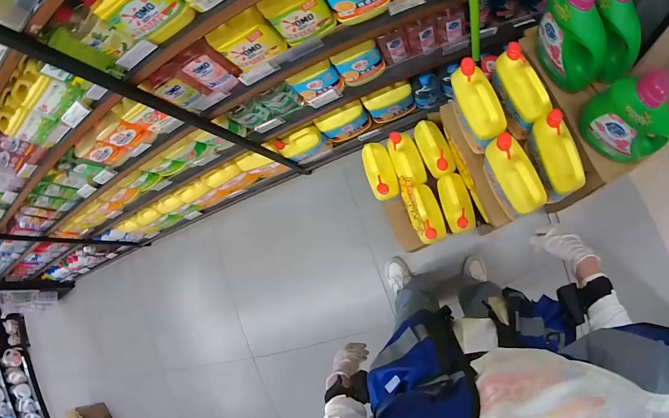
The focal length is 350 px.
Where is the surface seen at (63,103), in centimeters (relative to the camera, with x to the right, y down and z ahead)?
(-70.2, -26.0, 65.7)

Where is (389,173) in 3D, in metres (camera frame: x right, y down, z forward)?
(0.168, -0.106, 1.043)

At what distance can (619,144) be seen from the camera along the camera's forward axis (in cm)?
60.8

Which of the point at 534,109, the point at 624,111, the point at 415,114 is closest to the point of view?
the point at 624,111

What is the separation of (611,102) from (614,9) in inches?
8.88

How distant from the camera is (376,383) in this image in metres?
0.469

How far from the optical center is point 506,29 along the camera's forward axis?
3.209 ft

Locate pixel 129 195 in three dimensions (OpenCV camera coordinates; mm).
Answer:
(-941, -52, 1386)

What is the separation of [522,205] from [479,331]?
0.311 metres

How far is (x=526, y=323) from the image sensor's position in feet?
1.496

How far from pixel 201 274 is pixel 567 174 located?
6.032 ft

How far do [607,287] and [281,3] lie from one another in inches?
33.87

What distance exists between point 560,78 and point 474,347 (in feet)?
2.366

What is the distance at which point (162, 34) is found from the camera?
0.604m

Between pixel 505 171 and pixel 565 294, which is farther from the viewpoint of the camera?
pixel 505 171

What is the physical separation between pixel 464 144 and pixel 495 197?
178 millimetres

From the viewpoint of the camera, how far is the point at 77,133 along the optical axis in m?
0.781

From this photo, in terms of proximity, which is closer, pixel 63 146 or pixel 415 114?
pixel 63 146

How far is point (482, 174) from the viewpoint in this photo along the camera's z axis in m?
0.893

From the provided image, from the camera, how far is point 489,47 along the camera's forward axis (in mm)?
1112

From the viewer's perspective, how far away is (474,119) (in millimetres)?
700

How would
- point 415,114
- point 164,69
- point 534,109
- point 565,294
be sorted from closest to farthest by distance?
point 565,294 → point 534,109 → point 164,69 → point 415,114
